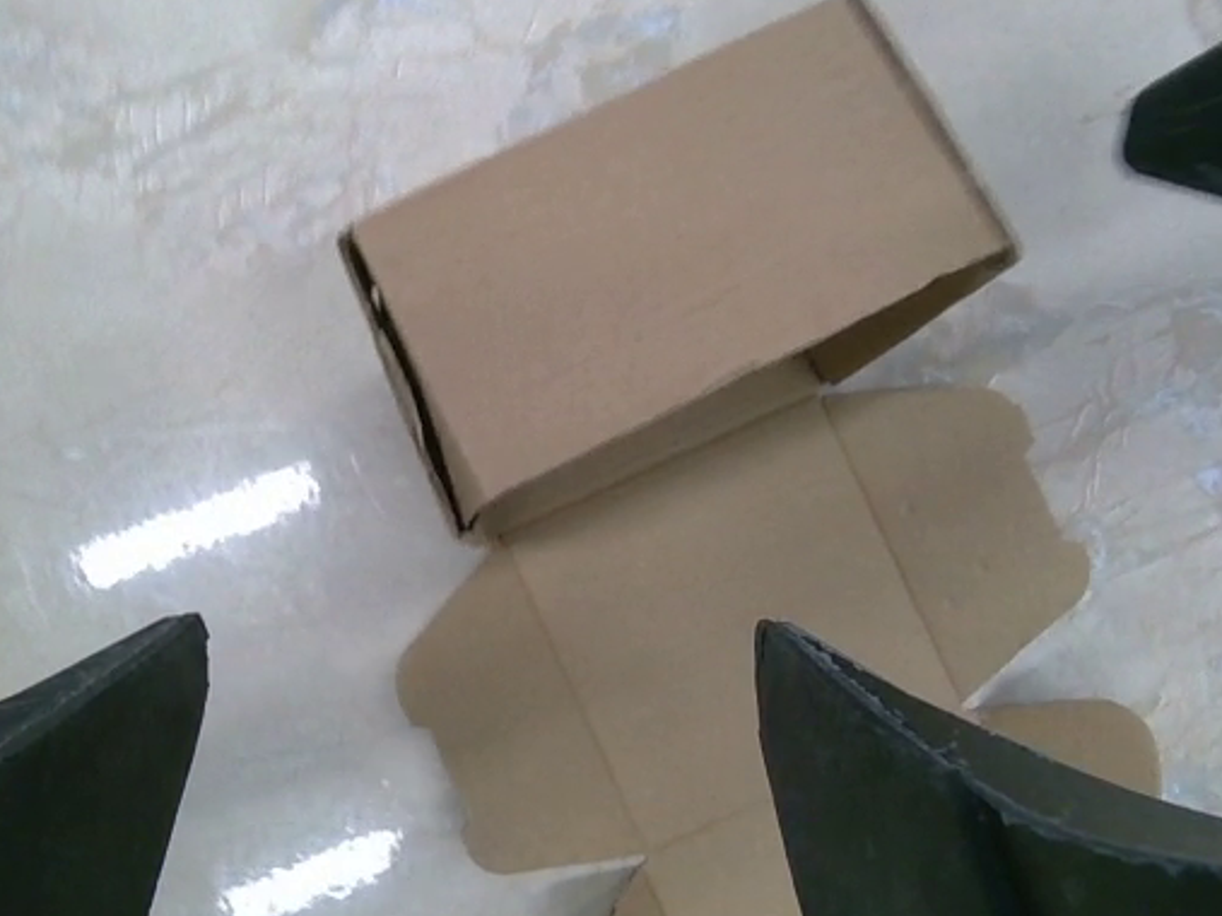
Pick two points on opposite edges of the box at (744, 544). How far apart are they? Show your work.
Physical span ~ 19.7 cm
Opposite edges: (404, 704), (1019, 415)
Span in pixels = sqrt((1019 - 404)**2 + (704 - 415)**2) = 680 px
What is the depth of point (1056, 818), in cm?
7.3
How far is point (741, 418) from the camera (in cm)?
27.2
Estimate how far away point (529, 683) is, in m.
0.267
